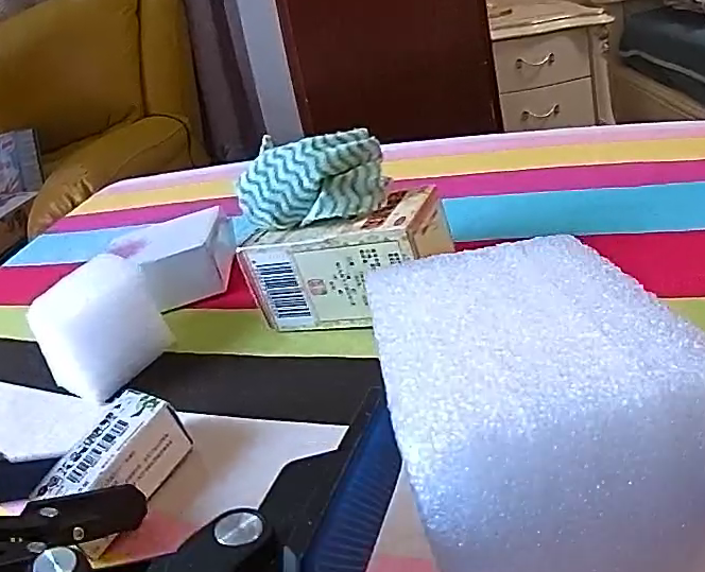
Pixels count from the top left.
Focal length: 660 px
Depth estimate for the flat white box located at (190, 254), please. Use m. 0.398
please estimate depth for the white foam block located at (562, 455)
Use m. 0.085
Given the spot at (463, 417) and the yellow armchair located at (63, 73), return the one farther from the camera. yellow armchair located at (63, 73)
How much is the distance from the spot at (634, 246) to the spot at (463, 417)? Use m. 0.275
